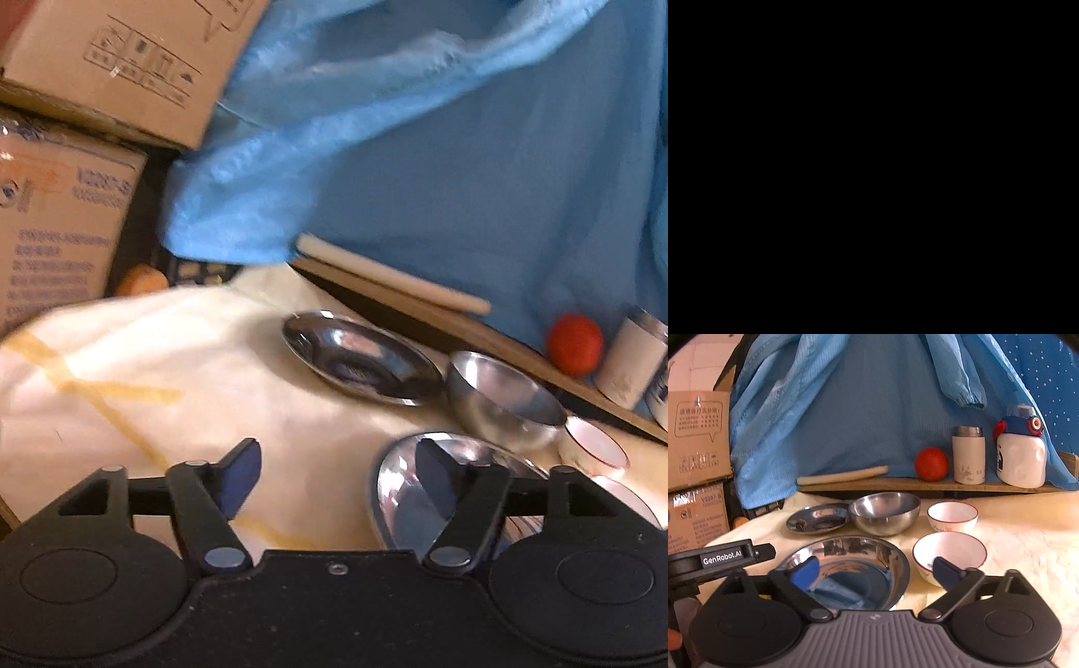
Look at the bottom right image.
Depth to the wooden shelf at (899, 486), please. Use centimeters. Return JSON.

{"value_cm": 38.5}

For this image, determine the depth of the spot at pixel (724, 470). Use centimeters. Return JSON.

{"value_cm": 29.5}

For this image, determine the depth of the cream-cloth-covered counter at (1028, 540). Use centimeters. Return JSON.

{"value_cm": 23.8}

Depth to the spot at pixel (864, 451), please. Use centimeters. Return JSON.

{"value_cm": 45.8}

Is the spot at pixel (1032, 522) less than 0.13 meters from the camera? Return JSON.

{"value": false}

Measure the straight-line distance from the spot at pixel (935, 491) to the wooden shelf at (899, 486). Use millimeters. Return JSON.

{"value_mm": 80}

